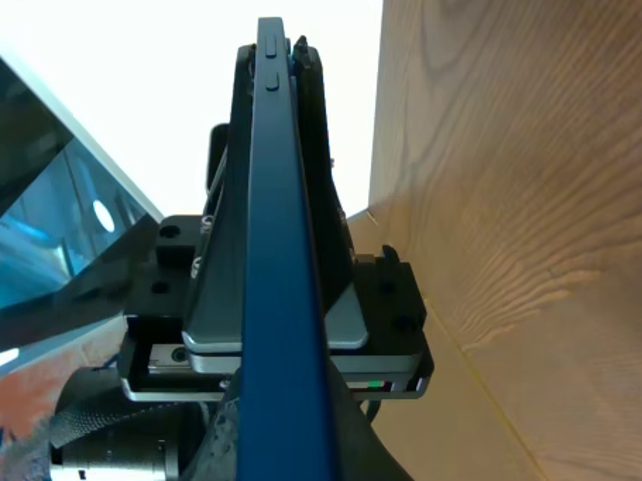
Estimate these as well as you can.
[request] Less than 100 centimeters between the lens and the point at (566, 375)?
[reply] yes
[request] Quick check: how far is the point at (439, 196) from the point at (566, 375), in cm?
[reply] around 26.0 centimeters
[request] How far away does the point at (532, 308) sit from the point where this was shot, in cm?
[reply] around 55.3 centimeters
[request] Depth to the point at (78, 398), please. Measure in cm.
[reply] around 19.2 centimeters
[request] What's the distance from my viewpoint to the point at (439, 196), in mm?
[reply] around 639 millimeters
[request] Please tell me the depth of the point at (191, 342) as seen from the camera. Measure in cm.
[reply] around 12.1 centimeters
